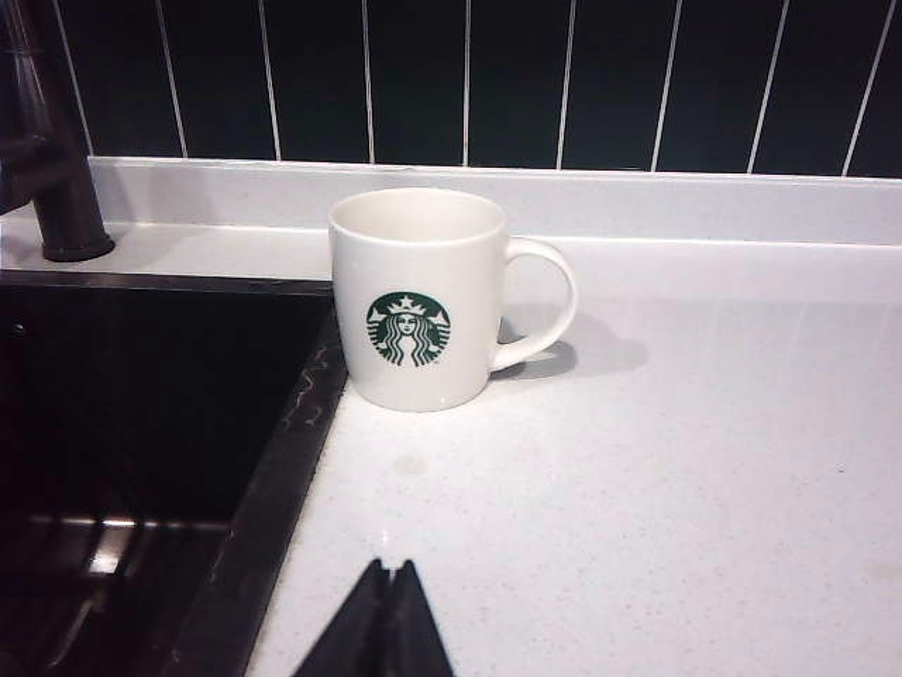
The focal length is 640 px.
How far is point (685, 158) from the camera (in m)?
0.524
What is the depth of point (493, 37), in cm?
48.2
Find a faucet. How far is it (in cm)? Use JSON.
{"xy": [45, 169], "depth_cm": 44.0}
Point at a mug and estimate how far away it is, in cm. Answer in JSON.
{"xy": [420, 254], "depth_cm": 27.5}
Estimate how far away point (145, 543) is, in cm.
49.7
